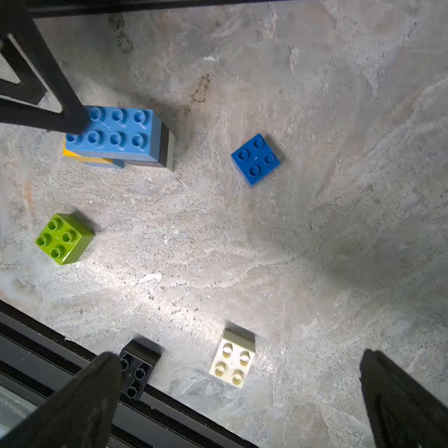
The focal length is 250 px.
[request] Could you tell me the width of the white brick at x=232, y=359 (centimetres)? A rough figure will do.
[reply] 3
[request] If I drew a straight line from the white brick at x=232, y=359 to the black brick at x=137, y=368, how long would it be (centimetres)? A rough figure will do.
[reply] 8
